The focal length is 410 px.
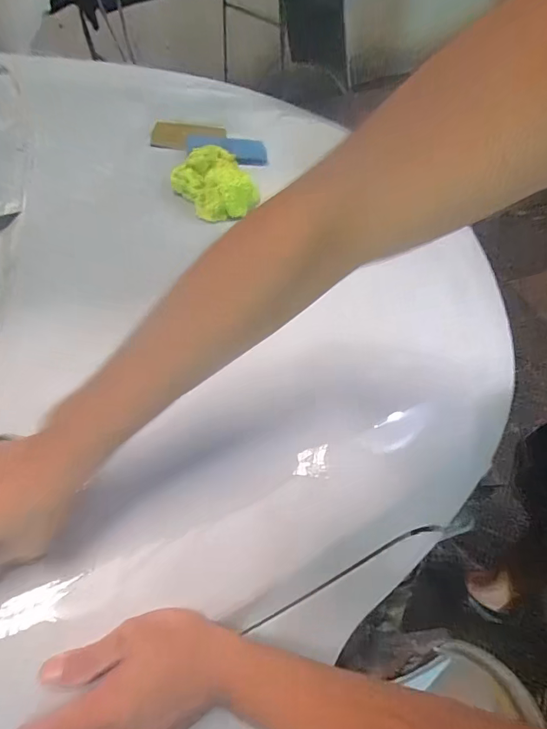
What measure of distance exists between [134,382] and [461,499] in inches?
16.46

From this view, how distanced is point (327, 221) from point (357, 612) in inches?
15.08

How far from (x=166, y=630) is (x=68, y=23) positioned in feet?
5.158

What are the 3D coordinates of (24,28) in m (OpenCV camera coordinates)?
(-0.766, -1.029, 1.223)

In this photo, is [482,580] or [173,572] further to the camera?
[482,580]

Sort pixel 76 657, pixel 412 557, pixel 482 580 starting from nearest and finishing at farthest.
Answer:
pixel 76 657, pixel 412 557, pixel 482 580

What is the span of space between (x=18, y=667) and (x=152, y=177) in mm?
604

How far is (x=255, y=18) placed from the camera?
66.16 inches

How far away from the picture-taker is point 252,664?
28.7cm

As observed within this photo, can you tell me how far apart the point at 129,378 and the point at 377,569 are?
0.329 meters

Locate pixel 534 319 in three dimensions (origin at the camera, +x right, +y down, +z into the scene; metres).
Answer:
(0.815, -0.143, 1.275)

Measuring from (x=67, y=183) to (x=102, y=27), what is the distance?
1.101m

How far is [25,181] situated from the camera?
59.1cm

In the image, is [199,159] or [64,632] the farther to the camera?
[199,159]

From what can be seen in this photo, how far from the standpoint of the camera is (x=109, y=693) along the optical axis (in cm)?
27.8

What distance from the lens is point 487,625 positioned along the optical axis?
1011mm

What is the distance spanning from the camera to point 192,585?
1.126 feet

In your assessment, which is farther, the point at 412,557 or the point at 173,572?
the point at 412,557

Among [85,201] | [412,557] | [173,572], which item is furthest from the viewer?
[85,201]

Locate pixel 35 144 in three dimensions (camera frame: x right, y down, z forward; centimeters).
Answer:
(-37.4, -34.6, 63.0)

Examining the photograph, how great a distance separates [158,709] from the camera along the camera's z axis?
0.281 meters

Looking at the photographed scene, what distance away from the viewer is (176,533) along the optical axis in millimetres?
357

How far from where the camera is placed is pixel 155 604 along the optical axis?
0.330 meters
